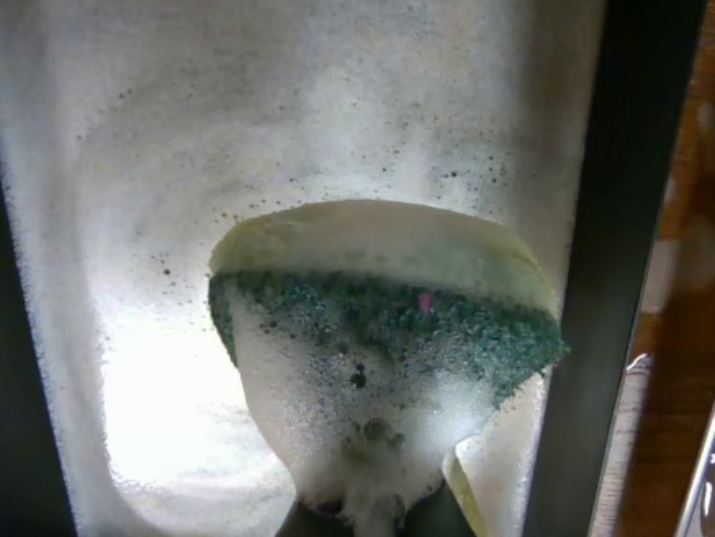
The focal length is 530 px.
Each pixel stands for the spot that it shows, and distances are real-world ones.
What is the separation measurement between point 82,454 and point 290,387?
0.531 ft

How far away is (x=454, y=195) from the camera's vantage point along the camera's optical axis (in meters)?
0.156

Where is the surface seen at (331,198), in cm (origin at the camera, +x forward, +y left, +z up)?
(16.0, 0.8, 2.1)

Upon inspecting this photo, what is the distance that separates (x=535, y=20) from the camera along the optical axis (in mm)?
138

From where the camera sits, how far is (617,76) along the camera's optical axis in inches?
5.20

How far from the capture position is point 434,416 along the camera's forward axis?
0.254ft

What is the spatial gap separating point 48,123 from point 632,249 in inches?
6.59

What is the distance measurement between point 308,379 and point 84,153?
12.4 centimetres

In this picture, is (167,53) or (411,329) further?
(167,53)

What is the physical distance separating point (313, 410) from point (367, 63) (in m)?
0.104

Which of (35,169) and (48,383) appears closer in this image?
(35,169)

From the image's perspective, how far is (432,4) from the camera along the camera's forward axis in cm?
14.0

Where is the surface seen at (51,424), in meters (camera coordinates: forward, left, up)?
(0.196, 0.111, -0.057)

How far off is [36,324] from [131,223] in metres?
0.053

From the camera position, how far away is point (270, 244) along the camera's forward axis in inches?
3.24

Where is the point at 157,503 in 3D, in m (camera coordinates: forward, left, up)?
(0.207, 0.077, -0.090)

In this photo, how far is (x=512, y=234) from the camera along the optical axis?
158 mm

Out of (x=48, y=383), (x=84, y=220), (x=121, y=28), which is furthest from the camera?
(x=48, y=383)

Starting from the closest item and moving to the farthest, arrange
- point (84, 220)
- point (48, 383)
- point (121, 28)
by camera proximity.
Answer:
point (121, 28) < point (84, 220) < point (48, 383)

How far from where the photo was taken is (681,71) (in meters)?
0.108

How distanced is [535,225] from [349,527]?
0.386 ft

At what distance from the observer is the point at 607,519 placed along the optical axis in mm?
196

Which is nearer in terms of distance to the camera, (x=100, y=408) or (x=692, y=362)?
(x=692, y=362)
